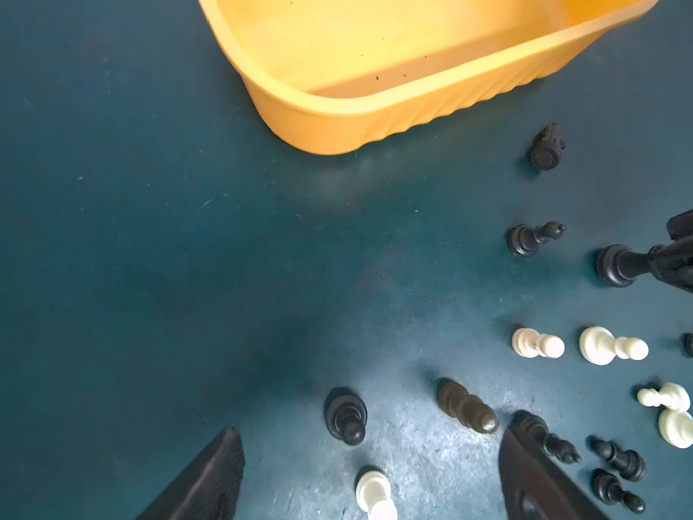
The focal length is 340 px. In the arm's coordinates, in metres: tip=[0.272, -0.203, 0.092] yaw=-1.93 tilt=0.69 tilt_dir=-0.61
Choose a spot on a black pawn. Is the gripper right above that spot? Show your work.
Black pawn: at (346, 418)
Where the gripper would land: (340, 404)
Error right in the picture ≈ 0.001 m
Error up in the picture ≈ -0.004 m
Picture right, in the arm's axes = (cos(yaw), sin(yaw)) = (cos(-1.93), sin(-1.93)) = (-0.352, -0.936)
Picture up, in the arm's axes = (-sin(yaw), cos(yaw)) = (0.936, -0.352)
Move = error right × picture right + error up × picture up = 0.001 × (-0.352, -0.936) + (-0.004) × (0.936, -0.352) = (-0.004, 0.000) m
New position = tip + move = (0.272, -0.203) + (-0.004, 0.000) = (0.268, -0.203) m
Length of the move = √((-0.004)² + 0.000²) = 0.004 m
Lined up (within 0.02 m)? 0.004 < 0.02, so yes
